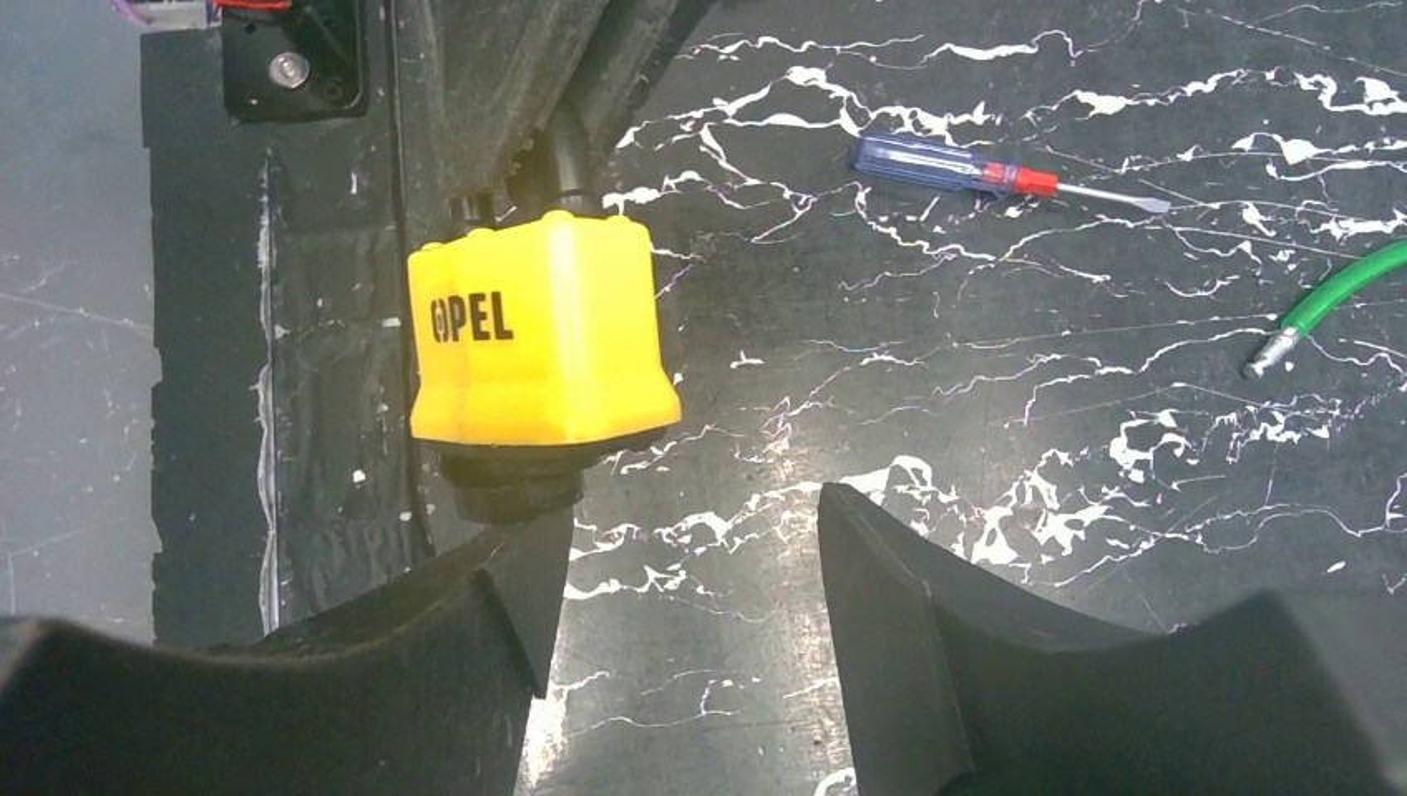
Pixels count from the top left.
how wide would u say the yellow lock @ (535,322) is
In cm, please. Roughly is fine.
4
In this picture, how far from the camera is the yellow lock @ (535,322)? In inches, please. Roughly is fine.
4
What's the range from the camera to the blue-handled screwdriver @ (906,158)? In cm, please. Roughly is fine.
36
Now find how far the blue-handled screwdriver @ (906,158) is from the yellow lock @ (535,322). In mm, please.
308
